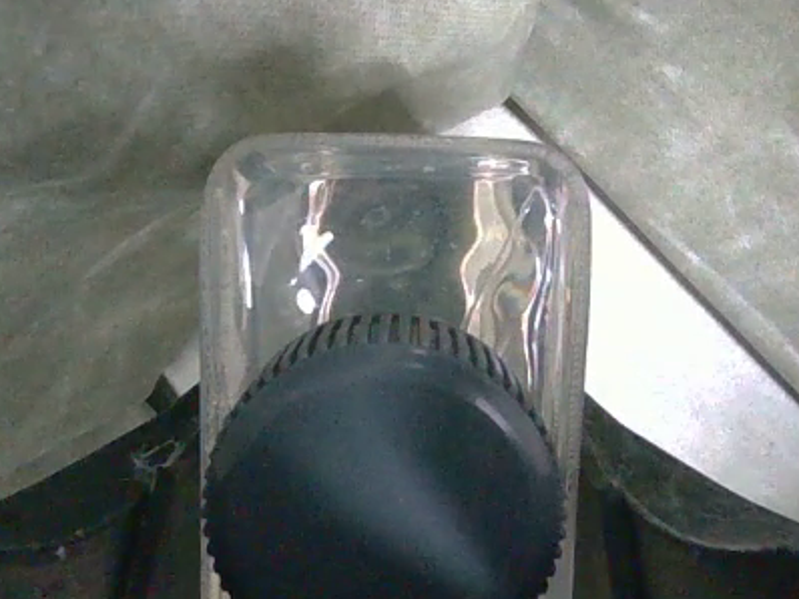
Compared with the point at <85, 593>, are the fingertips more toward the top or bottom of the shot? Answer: top
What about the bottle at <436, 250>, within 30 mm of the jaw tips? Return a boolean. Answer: false
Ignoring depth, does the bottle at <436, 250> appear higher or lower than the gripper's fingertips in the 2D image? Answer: higher
